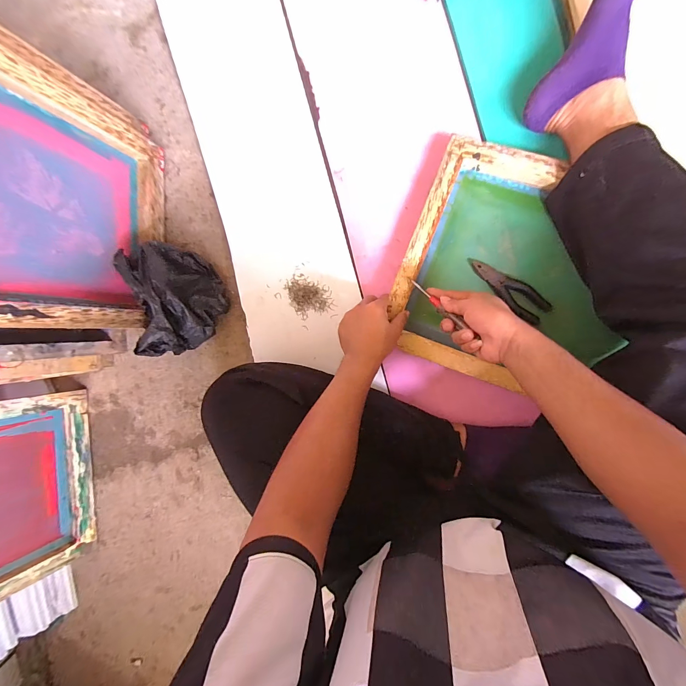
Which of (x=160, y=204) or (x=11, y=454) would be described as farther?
(x=11, y=454)

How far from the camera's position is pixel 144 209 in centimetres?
62.3

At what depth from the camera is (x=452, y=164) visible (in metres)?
0.528

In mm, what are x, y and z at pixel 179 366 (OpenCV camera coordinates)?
(-343, 48, 661)

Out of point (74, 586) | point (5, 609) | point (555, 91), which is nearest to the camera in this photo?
point (555, 91)

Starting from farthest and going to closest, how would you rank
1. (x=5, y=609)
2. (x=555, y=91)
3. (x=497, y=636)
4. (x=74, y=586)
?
1. (x=74, y=586)
2. (x=5, y=609)
3. (x=555, y=91)
4. (x=497, y=636)

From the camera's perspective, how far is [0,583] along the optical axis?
1.799 feet

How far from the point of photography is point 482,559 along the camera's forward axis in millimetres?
339

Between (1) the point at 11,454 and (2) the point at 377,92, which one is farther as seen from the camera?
(1) the point at 11,454

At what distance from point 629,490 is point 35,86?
2.888 ft

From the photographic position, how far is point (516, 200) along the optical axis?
1.756 ft

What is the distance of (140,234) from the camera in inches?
24.28

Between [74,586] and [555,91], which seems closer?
[555,91]

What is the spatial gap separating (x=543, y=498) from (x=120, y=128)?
901mm

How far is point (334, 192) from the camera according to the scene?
23.28 inches

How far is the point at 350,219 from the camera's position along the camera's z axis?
58.8cm

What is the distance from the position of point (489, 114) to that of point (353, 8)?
12.61 inches

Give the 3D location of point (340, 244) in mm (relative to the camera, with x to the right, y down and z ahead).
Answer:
(-6, -186, 598)

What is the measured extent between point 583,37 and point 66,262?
0.863 metres

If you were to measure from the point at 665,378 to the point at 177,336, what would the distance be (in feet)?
2.282

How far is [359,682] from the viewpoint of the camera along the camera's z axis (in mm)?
225

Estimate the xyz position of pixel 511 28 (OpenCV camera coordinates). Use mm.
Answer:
(276, -517, 518)

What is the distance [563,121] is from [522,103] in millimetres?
77
